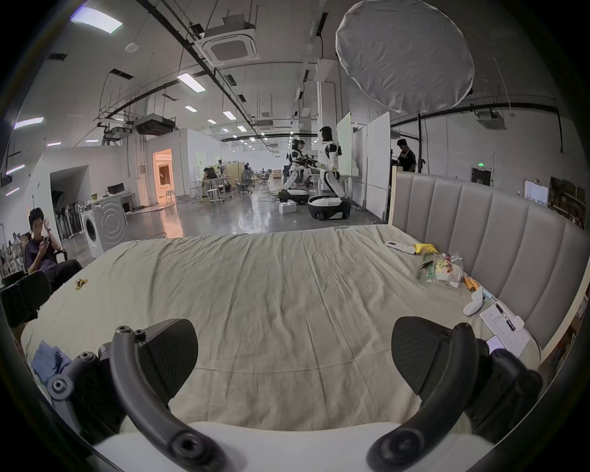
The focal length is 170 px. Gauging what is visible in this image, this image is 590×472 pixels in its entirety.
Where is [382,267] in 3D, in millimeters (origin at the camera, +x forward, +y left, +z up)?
(589, -324, -114)

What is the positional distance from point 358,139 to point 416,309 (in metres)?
3.98

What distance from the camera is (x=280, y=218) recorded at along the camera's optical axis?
3.15 m

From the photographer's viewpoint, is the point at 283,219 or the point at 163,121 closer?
the point at 283,219

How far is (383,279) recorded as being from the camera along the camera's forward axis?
0.52m

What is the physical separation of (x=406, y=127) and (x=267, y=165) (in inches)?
272.52

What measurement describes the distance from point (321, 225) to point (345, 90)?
5610mm

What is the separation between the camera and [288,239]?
0.87 meters

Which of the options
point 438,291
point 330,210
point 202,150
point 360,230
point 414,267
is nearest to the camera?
point 438,291

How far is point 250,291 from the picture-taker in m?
0.50

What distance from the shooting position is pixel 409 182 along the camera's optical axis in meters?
0.80

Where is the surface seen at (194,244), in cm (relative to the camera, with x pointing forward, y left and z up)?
(83.2, 53.6, -4.5)

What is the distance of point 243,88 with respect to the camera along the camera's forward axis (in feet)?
17.04

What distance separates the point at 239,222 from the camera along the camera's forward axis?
10.257ft

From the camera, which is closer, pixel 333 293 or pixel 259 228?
pixel 333 293

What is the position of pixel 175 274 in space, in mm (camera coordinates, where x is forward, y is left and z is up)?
(561, 464, -147)

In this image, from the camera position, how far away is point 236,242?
853mm

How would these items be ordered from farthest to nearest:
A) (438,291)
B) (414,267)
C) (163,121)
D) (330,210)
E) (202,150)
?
(202,150)
(163,121)
(330,210)
(414,267)
(438,291)

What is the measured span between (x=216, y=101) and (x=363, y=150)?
6223mm

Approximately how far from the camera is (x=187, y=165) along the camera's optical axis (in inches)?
219.58

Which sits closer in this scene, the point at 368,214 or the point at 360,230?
the point at 360,230

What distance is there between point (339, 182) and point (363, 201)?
91.9cm

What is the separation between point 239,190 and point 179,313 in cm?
649.9
